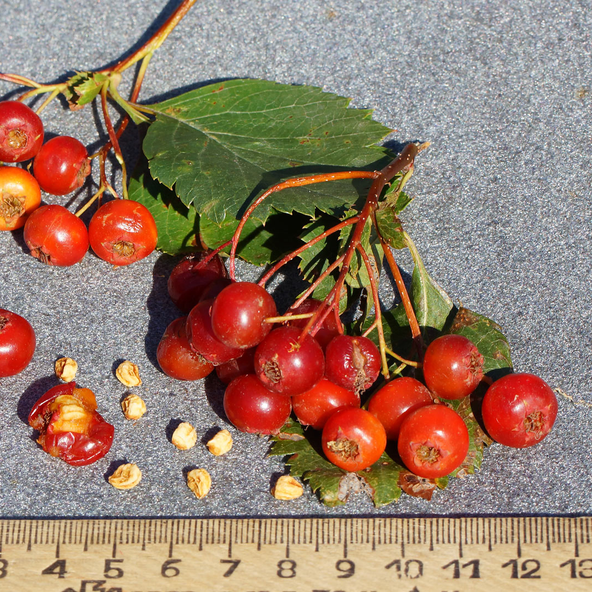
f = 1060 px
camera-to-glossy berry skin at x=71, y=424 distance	0.182m
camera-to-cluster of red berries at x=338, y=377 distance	0.169m
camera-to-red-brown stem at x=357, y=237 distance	0.173m
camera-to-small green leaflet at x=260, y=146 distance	0.203m
